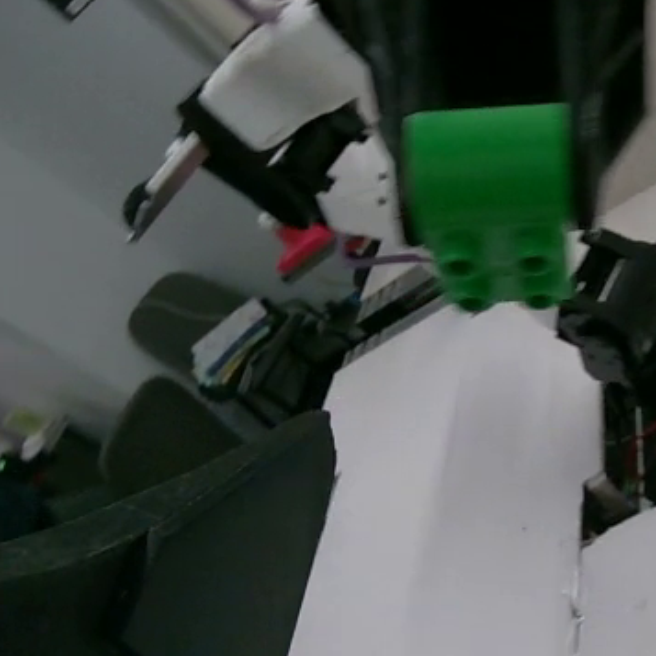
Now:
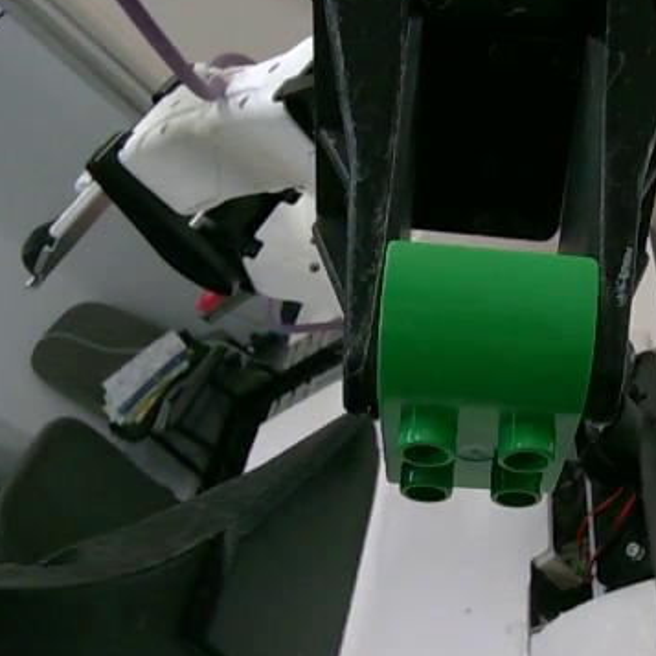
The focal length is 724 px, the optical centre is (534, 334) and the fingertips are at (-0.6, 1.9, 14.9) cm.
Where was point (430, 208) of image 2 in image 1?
[458, 95]
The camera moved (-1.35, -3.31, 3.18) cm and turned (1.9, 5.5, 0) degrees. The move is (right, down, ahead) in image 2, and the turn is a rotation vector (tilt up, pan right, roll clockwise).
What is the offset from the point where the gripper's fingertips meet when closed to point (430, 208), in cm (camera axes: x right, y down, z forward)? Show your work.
In image 1: (458, 95)
Lens distortion: small
Corrected for the turn = (458, 95) rotated by (-1.9, -5.5, 0) degrees = (388, 118)
Parallax in y = 118 - 208 = -90 px
Pixels from centre = 118 - 334 = -216 px
Depth = (focal length * move down - pixels from centre * move ahead) / parallax = (724 * (-3.31) - (-216) * 3.18) / (-90) = (-2396.44 - (-686.88)) / (-90) = -1709.56 / (-90) = 19.0 cm
Right of the camera = (x - centre x) * depth / focal length = (430 - 534) * 19.0 / 724 = -2.7 cm
Down from the camera = (y - centre y) * depth / focal length = (208 - 334) * 19.0 / 724 = -3.3 cm
Offset = (right, down, depth) - fingertips = (-2.7, -3.3, 19.0) - (-0.6, 1.9, 14.9) = (-2.1, -5.2, 4.1) cm
If I closed now, would that point be between the fingertips? no
